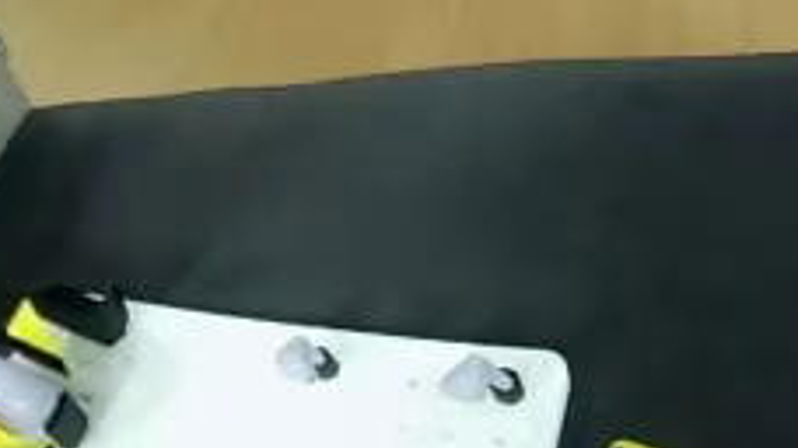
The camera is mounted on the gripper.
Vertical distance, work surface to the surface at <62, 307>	33 mm
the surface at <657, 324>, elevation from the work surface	0 mm
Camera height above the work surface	261 mm
